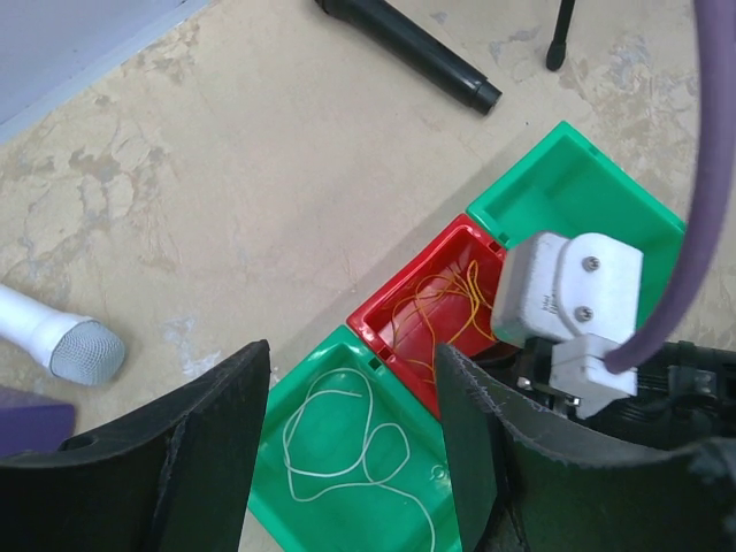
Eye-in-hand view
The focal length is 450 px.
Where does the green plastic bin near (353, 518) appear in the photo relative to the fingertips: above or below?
Below

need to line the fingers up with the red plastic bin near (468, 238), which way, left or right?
Right

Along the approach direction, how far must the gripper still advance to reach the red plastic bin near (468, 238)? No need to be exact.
16 centimetres

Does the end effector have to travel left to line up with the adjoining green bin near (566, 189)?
No

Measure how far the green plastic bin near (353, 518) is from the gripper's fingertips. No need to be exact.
24 centimetres

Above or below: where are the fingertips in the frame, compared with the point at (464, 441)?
Above

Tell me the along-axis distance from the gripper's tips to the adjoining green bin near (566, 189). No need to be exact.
24 centimetres

